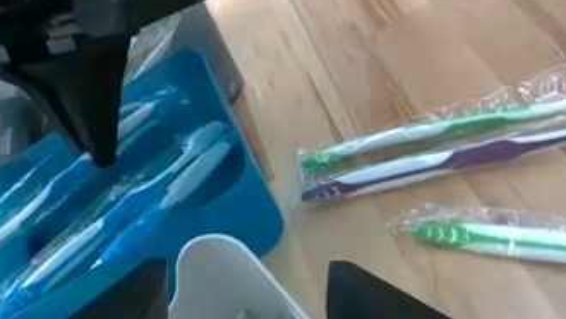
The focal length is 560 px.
<question>Tell me the distance from the viewpoint to the pale bin at (223,266).
a. 24.1 cm b. 48.5 cm c. 11.9 cm</question>
<answer>a</answer>
<question>how far the pale bin at (223,266) from the surface at (26,230)
a. 20.0 cm b. 10.5 cm</question>
<answer>a</answer>
<question>From this vantage point, how far off is the surface at (26,230)?
a. 20.8 cm b. 65.1 cm c. 115.1 cm d. 36.8 cm</question>
<answer>d</answer>
<question>Could you figure out which of the surface at (79,126) and the surface at (325,40) is farther away?
a. the surface at (325,40) b. the surface at (79,126)</question>
<answer>a</answer>
